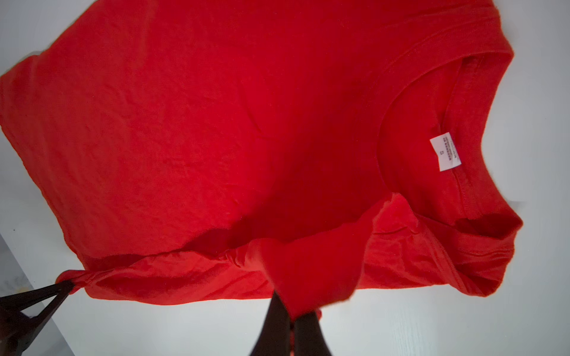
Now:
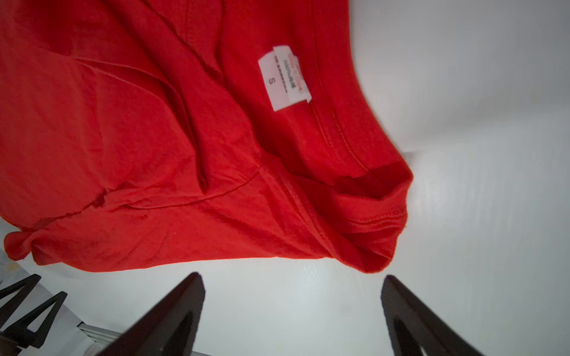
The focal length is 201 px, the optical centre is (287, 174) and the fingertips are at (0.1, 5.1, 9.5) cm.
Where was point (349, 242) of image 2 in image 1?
[462, 271]
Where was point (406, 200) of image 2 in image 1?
[514, 238]
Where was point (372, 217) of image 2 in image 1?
[487, 250]
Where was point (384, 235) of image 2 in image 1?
[495, 264]
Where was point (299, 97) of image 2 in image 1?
[457, 163]
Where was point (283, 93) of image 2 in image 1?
[448, 160]
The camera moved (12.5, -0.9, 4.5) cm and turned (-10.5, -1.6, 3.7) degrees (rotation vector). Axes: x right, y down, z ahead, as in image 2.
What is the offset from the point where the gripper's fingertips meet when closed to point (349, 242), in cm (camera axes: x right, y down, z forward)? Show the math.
In image 1: (462, 271)
Lens distortion: small
Without the rotation = (462, 271) rotated by (10.5, 1.6, -3.7) degrees = (465, 220)
Disparity in x = 465 - 349 = 116 px
Pixels from centre = 465 - 287 = 178 px
Depth = (focal length · move right - pixels from centre · move ahead) / disparity = (201 · 12.5 - 178 · 4.5) / 116 = (2512.5 - 801) / 116 = 1711.5 / 116 = 14.8 cm
Right of the camera ≈ 4.5 cm
Down from the camera ≈ 4.7 cm
Offset = (right, down, depth) - fingertips = (4.5, 4.7, 14.8) - (0.1, 5.1, 9.5) = (4.4, -0.4, 5.3) cm
Is that point where the fingertips would close? no
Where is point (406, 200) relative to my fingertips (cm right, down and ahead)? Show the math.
In image 1: (514, 238)
Lens distortion: small
Without the rotation = (514, 238) rotated by (10.5, 1.6, -3.7) degrees = (521, 186)
Disparity in x = 521 - 406 = 115 px
Pixels from centre = 521 - 287 = 234 px
Depth = (focal length · move right - pixels from centre · move ahead) / disparity = (201 · 12.5 - 234 · 4.5) / 115 = (2512.5 - 1053) / 115 = 1459.5 / 115 = 12.7 cm
Right of the camera = (x - centre x) · depth / focal length = (406 - 287) · 12.7 / 201 = 7.5 cm
Down from the camera = (y - centre y) · depth / focal length = (200 - 174) · 12.7 / 201 = 1.6 cm
Offset = (right, down, depth) - fingertips = (7.5, 1.6, 12.7) - (0.1, 5.1, 9.5) = (7.4, -3.5, 3.2) cm
Is that point where the fingertips would close? no
